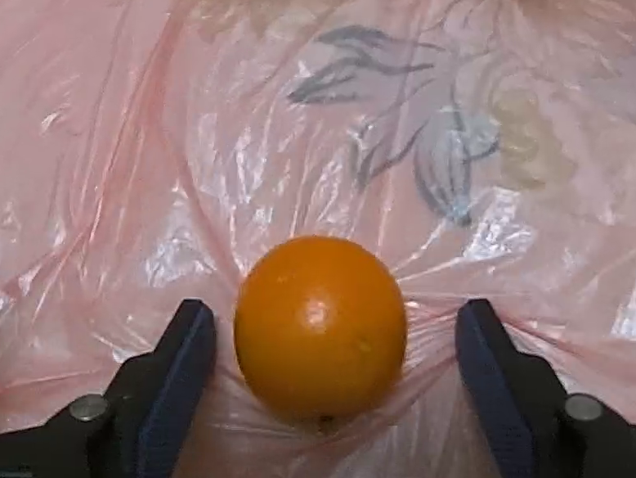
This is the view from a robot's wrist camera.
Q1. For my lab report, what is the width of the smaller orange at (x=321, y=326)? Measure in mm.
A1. Approximately 37mm.

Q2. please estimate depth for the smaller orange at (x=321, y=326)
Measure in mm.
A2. 96mm from the camera.

